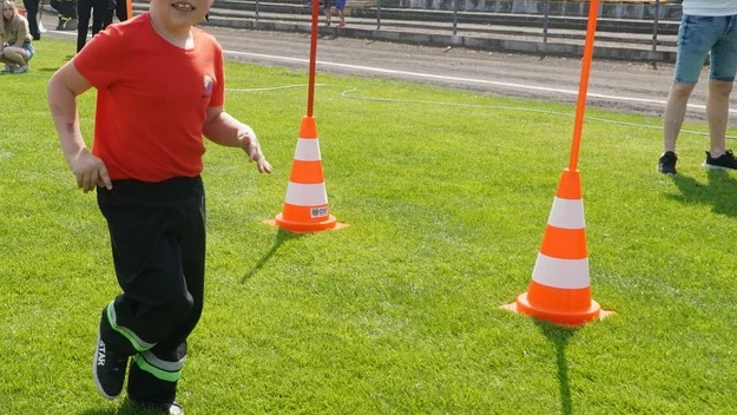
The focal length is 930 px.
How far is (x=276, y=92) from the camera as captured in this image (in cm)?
1229

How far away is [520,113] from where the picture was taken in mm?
11003

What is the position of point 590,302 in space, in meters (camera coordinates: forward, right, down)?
(4.48, 1.02, 0.44)

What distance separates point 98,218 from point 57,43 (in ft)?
49.8

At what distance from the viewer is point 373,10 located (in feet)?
89.9

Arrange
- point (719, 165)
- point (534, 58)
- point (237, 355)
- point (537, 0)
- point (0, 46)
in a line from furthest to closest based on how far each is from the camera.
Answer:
point (537, 0) > point (534, 58) > point (0, 46) > point (719, 165) > point (237, 355)

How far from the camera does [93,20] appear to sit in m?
15.8

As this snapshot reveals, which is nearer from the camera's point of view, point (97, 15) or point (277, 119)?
point (277, 119)

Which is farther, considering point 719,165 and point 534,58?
point 534,58

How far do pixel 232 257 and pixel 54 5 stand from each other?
18.2 meters

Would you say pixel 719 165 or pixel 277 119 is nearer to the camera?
pixel 719 165

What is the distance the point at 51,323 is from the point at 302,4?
1053 inches

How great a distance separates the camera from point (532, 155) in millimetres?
8210

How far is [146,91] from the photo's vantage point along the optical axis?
3.05 m

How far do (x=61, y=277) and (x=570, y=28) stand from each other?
1932 centimetres

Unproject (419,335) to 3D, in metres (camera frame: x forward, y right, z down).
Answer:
(4.17, 0.22, 0.56)

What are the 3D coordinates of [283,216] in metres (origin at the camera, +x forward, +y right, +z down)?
(5.79, -0.53, 0.06)

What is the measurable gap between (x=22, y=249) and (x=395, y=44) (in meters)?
18.0

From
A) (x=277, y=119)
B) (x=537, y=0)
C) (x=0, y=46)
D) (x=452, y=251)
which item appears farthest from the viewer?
(x=537, y=0)

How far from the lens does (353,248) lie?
5388mm

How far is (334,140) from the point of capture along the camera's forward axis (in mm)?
8637

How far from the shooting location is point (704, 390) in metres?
3.79

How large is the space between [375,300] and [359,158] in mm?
3409
